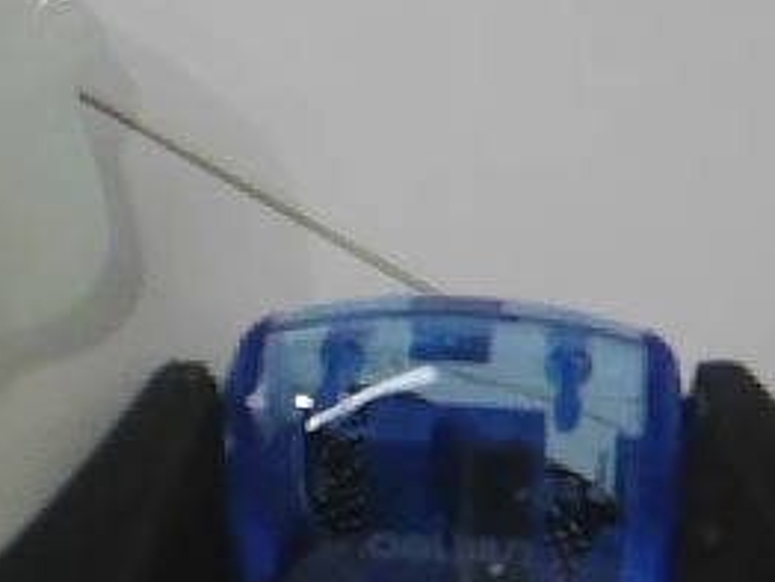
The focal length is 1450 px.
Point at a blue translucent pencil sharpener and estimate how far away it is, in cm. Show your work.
Pixel: (454, 468)
Opposite edges: (235, 546), (672, 546)
Apparent span = 672 − 235 = 437 px
Physical span ≈ 3.3 cm
Depth = focal length × physical span ÷ apparent span = 1450 × 3.3 ÷ 437 = 10.9 cm
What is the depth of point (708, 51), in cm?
42.5
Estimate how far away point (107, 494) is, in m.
0.09
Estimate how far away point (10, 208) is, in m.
0.30
